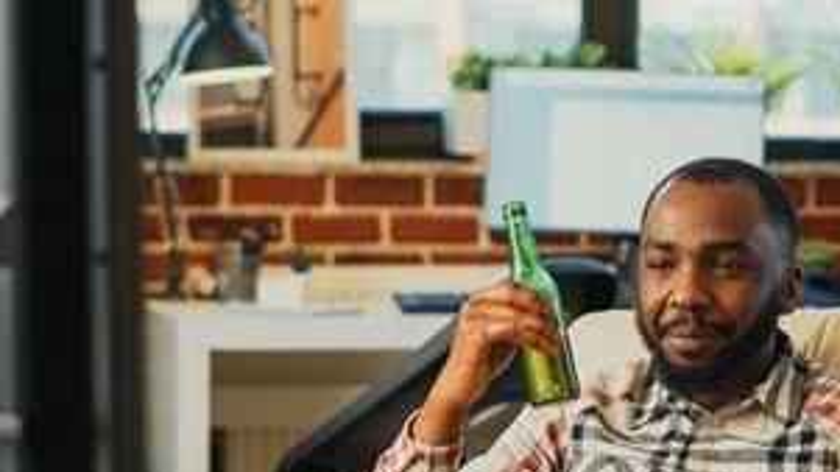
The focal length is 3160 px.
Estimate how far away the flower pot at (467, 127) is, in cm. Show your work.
Endpoints: (468, 90), (464, 157)
Real size ≈ 14.1 cm
Apparent size = √((468 − 464)² + (157 − 90)²) = 67 px
Distance = focal length × real size ÷ apparent size = 3160 × 14.1 ÷ 67 = 665.0 cm
